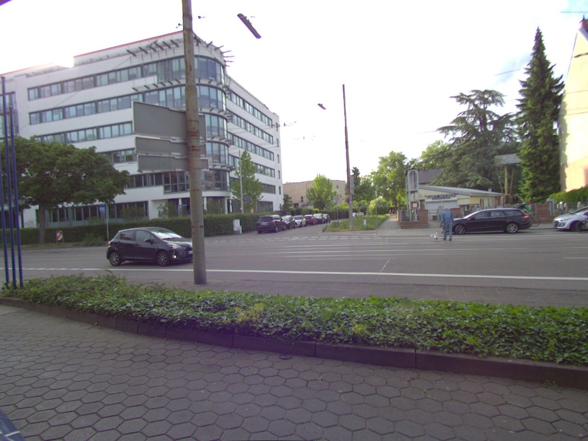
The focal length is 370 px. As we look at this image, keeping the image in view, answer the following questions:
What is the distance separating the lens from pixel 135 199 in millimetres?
42205

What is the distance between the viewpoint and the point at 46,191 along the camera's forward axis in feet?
97.4

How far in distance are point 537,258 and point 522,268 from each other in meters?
1.93

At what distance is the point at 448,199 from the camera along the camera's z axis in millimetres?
42524

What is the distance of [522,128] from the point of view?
41170 millimetres

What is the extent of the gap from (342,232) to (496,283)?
21788mm

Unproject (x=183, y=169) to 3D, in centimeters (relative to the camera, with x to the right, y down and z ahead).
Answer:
(-284, -127, 921)

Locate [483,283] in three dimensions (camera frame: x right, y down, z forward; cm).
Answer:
(427, 139, 857)

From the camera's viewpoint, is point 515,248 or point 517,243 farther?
point 517,243

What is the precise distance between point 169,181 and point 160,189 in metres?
1.54

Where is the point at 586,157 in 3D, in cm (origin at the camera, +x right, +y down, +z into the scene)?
(2509, -524, 3305)

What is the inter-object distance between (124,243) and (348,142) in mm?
20697

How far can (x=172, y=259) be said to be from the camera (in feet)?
47.6

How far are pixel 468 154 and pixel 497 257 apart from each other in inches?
2749

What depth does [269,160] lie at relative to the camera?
6825 cm

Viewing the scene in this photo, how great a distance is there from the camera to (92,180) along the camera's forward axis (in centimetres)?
2978

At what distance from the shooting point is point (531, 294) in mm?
6898

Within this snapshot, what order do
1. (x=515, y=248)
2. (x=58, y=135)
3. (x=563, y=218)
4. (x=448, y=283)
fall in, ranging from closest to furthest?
(x=448, y=283), (x=515, y=248), (x=563, y=218), (x=58, y=135)

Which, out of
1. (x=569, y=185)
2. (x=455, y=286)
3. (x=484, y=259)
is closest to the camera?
(x=455, y=286)

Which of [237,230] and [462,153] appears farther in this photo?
[462,153]

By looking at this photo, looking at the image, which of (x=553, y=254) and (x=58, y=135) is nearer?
(x=553, y=254)

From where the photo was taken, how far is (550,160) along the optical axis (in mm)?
40269

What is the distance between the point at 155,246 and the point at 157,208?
3006 centimetres
